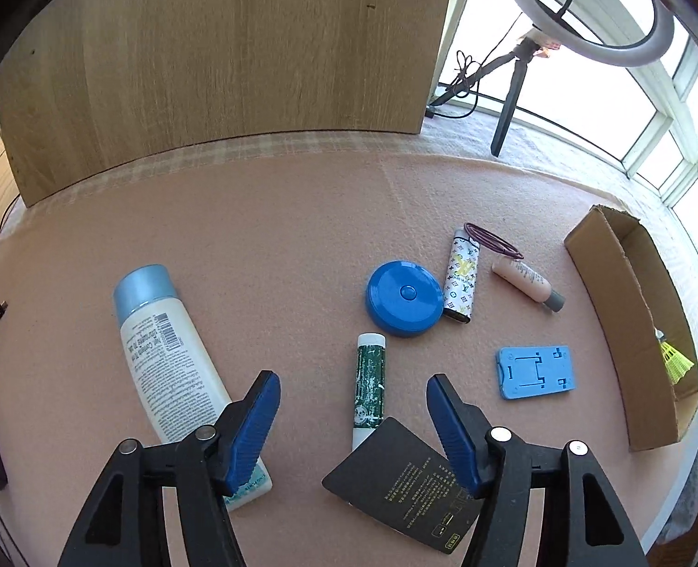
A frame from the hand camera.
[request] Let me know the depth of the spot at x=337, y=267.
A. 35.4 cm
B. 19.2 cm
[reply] B
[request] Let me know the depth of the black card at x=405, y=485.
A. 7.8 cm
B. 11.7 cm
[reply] B
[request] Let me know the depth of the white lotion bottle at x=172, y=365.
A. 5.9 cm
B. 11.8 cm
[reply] B
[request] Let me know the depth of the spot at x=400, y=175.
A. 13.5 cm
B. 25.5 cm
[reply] B
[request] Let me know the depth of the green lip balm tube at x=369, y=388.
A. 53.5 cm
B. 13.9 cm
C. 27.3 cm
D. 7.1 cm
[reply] B
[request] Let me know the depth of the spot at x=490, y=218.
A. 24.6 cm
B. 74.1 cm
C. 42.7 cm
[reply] A
